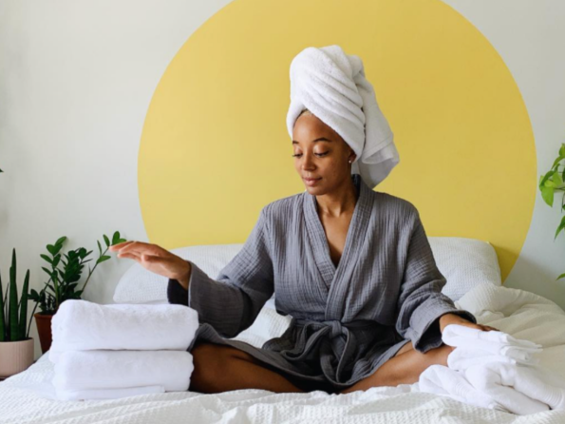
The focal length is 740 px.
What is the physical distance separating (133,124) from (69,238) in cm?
55

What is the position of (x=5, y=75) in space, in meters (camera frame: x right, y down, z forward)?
(-1.17, -0.58, 3.18)

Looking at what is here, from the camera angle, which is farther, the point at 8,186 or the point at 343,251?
the point at 8,186

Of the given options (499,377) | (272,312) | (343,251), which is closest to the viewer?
(499,377)

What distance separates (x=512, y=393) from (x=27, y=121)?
2492 millimetres

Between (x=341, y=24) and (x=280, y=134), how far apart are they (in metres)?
0.51

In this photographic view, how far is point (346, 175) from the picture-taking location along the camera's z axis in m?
1.94

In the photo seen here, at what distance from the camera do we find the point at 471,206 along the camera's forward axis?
9.64 feet

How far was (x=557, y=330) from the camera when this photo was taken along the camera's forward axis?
2158 millimetres

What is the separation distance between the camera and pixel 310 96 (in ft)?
6.17

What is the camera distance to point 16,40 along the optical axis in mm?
3175

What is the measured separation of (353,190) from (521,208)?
3.88ft

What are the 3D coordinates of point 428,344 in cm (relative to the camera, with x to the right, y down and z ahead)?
(33, 30, 165)

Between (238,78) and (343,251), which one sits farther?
(238,78)

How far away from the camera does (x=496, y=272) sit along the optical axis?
2646 millimetres

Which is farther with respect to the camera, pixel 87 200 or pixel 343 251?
pixel 87 200

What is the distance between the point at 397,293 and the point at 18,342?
1.55 metres

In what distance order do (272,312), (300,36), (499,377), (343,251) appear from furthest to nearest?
(300,36) > (272,312) > (343,251) > (499,377)

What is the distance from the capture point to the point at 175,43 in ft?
10.2

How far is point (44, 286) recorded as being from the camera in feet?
10.4

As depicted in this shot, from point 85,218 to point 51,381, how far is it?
1.49 m

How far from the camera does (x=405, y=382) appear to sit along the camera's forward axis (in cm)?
165

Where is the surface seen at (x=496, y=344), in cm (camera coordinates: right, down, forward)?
(39, 24, 136)
